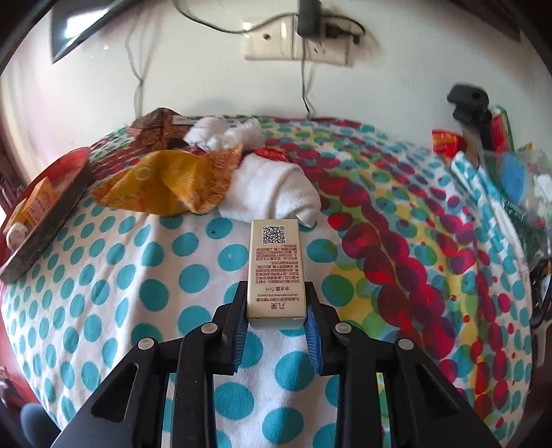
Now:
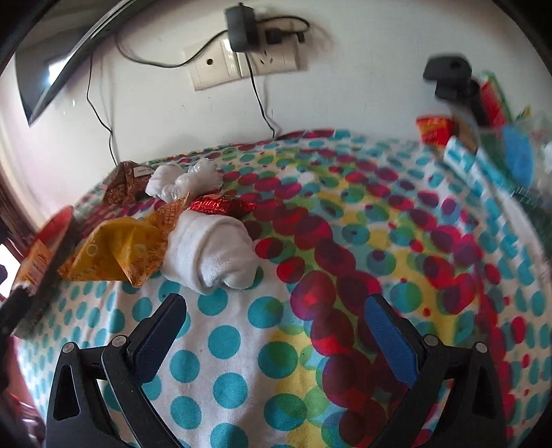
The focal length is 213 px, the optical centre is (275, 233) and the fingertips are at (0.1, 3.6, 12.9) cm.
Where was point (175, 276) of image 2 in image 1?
[239, 210]
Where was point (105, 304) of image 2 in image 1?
[132, 239]
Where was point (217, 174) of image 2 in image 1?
[263, 136]
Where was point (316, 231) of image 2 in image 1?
[360, 195]
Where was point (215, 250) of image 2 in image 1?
[293, 188]
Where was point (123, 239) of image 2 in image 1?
[182, 168]
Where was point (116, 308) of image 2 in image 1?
[152, 241]
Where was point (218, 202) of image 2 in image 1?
[281, 154]
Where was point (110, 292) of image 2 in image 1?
[140, 228]
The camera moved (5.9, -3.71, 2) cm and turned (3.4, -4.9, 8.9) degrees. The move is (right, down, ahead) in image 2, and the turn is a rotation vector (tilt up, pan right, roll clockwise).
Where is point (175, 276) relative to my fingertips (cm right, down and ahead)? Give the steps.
In image 1: (239, 210)
Lens distortion: too large to triangulate
Depth by eye ≈ 14.4 cm
Right of the camera ≈ -7.5 cm
Down from the camera ≈ 3.2 cm
From the fingertips = (right, down, depth) - fingertips = (-7.5, 3.2, 14.4) - (0.1, 3.6, 12.9) = (-7.6, -0.4, 1.5) cm
Is that point where the fingertips would close? no
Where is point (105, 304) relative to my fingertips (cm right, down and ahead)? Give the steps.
In image 1: (132, 239)
Lens distortion: too large to triangulate
Depth by eye ≈ 15.9 cm
Right of the camera ≈ -17.7 cm
Down from the camera ≈ 7.3 cm
From the fingertips = (right, down, depth) - fingertips = (-17.7, 7.3, 15.9) - (0.1, 3.6, 12.9) = (-17.8, 3.7, 3.0) cm
Is that point where the fingertips would close? no
